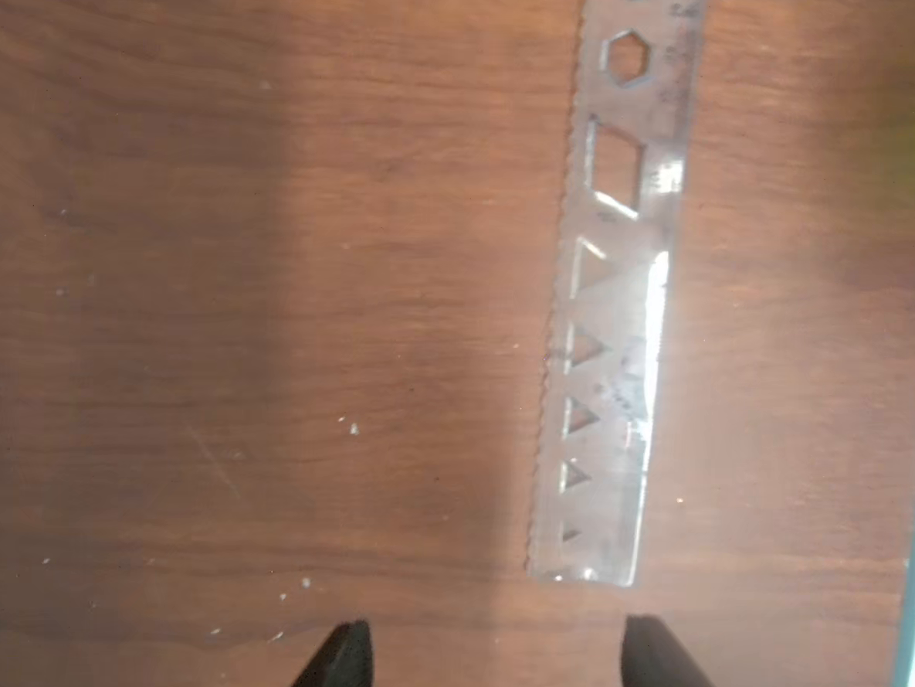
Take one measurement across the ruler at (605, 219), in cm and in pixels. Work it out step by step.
Real size ≈ 3.2 cm
Edges: (561, 215), (677, 227)
Size in pixels = √((677 - 561)² + (227 - 215)²) = 117 px
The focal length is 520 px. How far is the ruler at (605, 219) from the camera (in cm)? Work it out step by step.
Depth = focal length × real size / size in pixels = 520 × 3.2 / 117 = 14.2 cm
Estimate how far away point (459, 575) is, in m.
0.154
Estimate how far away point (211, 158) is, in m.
0.140
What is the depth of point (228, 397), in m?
0.147
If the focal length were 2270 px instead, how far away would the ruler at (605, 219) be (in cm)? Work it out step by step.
Depth = focal length × real size / size in pixels = 2270 × 3.2 / 117 = 62.1 cm
